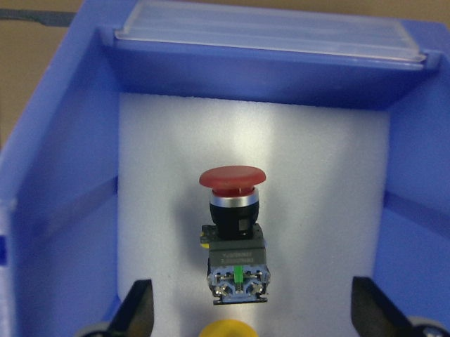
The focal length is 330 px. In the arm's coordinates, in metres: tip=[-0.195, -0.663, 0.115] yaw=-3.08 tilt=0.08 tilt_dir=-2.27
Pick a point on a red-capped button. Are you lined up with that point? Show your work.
Red-capped button: at (236, 180)
Spot straight below the gripper: (245, 271)
Gap right in the picture ≈ -0.004 m
Gap up in the picture ≈ 0.050 m
Picture right, in the arm's axes = (cos(yaw), sin(yaw)) = (cos(-3.08), sin(-3.08)) = (-0.998, -0.062)
Picture up, in the arm's axes = (-sin(yaw), cos(yaw)) = (0.062, -0.998)
Move = gap right × picture right + gap up × picture up = -0.004 × (-0.998, -0.062) + 0.050 × (0.062, -0.998) = (0.007, -0.050) m
Goal = tip + move = (-0.195, -0.663) + (0.007, -0.050) = (-0.188, -0.713) m
Length of the move = √(0.007² + (-0.050)²) = 0.050 m
Lined up (within 0.02 m)? 0.050 ≥ 0.02, so no
